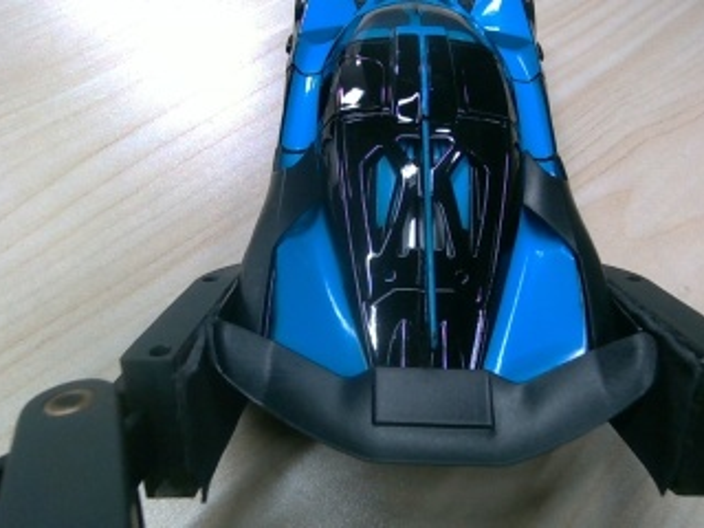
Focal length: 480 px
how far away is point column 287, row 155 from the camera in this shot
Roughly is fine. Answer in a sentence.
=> The camera sees point column 287, row 155 at a depth of 9 centimeters.
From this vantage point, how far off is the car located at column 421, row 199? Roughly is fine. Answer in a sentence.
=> The range from the camera to the car located at column 421, row 199 is 8 centimeters.
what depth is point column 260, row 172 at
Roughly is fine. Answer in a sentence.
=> Along the camera's viewing axis, point column 260, row 172 is 13 centimeters out.
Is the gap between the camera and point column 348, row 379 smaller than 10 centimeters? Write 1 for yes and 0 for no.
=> 1
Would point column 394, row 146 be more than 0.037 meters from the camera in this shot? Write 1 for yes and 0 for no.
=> 1
